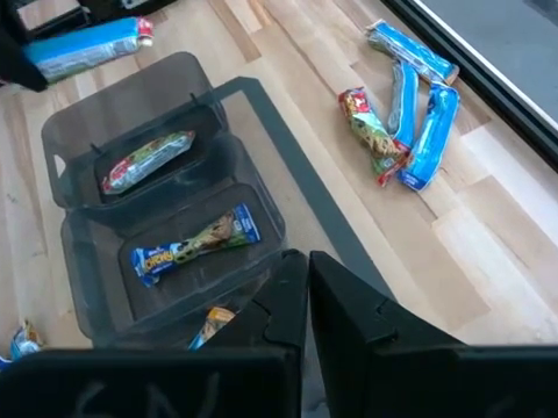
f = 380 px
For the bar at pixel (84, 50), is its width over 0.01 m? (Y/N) Y
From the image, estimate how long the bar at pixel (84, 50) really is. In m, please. 0.095 m
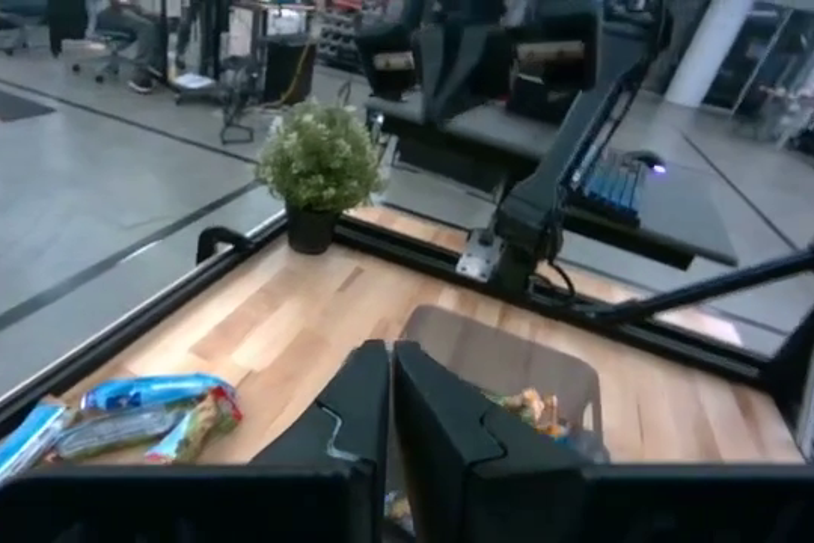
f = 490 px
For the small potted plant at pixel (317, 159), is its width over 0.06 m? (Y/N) Y
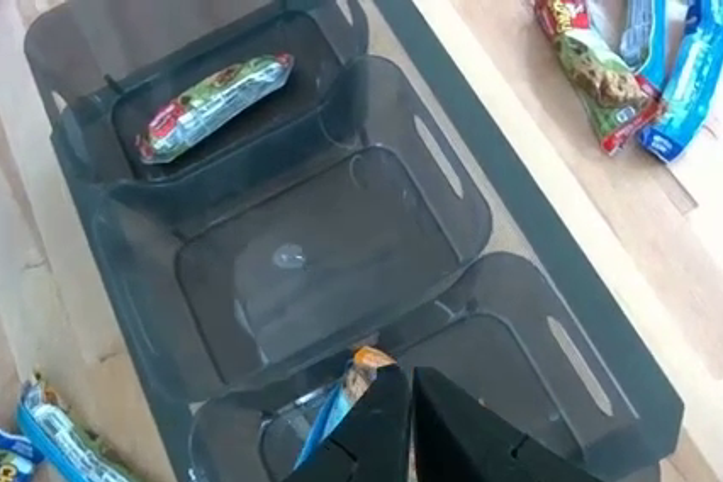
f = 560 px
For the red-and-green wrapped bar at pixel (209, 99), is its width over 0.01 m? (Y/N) Y
